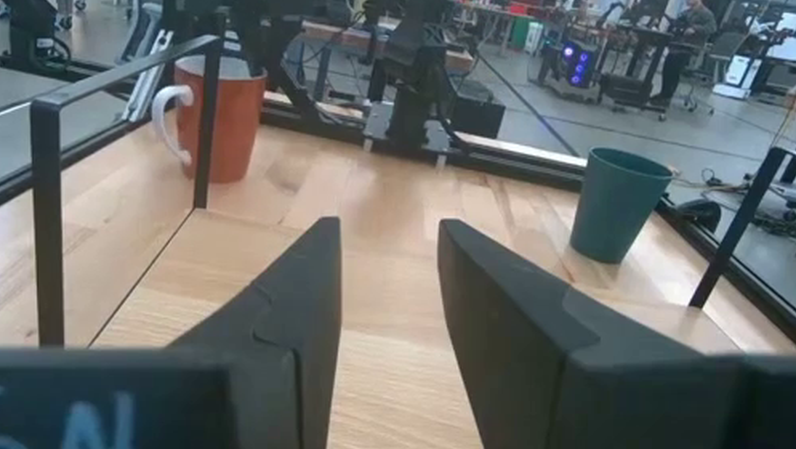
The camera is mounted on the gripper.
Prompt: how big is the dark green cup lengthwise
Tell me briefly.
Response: It measures roughly 4.7 in.

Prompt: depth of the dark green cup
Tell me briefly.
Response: It's roughly 19.9 in from the lens.

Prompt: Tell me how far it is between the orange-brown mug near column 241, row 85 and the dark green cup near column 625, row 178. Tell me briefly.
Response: They're about 15.2 in apart.

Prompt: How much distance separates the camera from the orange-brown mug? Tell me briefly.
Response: Estimated at 20.1 in.

